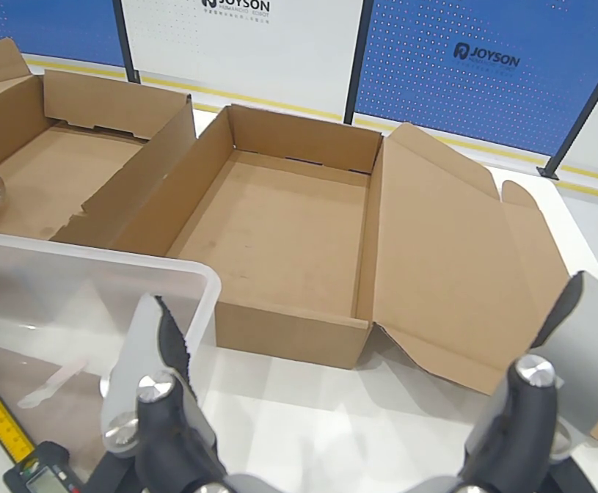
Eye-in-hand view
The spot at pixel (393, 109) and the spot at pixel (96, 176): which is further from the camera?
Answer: The spot at pixel (393, 109).
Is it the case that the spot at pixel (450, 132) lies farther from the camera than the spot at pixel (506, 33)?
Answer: Yes.
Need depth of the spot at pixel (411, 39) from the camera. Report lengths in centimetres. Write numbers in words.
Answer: Two hundred three centimetres.
